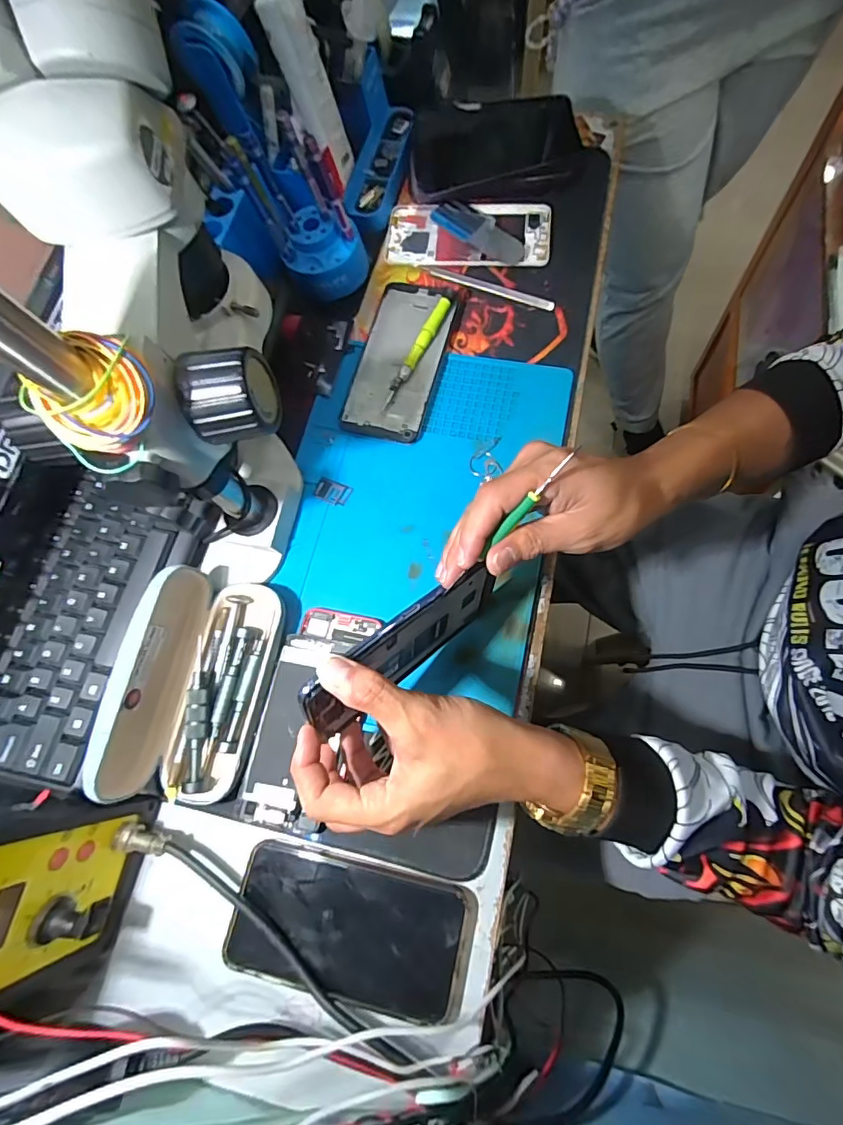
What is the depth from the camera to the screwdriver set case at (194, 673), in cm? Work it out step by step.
Opposite edges: (184, 567), (114, 802)
True span parallel to the image plane ~ 17.7 cm
Apparent span = sqrt((184 - 114)**2 + (802 - 567)**2) = 245 px
Focal length ~ 500 px
Distance = focal length * true span / apparent span = 500 * 17.7 / 245 = 36.1 cm
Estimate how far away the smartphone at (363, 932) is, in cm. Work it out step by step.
Opposite edges: (242, 890), (466, 954)
True span parallel to the image plane ~ 15.7 cm
Apparent span = sqrt((466 - 242)**2 + (954 - 890)**2) = 233 px
Distance = focal length * true span / apparent span = 500 * 15.7 / 233 = 33.7 cm
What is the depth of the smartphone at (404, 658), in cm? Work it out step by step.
Opposite edges: (306, 723), (490, 574)
True span parallel to the image plane ~ 15.7 cm
Apparent span = sqrt((490 - 306)**2 + (723 - 574)**2) = 237 px
Distance = focal length * true span / apparent span = 500 * 15.7 / 237 = 33.1 cm
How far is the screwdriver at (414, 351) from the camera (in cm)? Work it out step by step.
Opposite edges: (450, 296), (383, 407)
True span parallel to the image plane ~ 11.8 cm
Apparent span = sqrt((450 - 383)**2 + (407 - 296)**2) = 130 px
Distance = focal length * true span / apparent span = 500 * 11.8 / 130 = 45.4 cm
